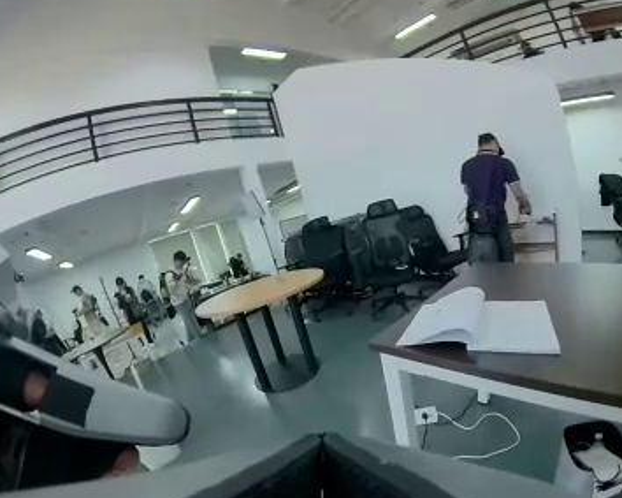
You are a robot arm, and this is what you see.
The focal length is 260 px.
- estimated depth of the spot at (224, 358): 9 feet
- estimated depth of the spot at (130, 344): 14 feet
- the open book at pixel (482, 324) range from camera: 2 feet
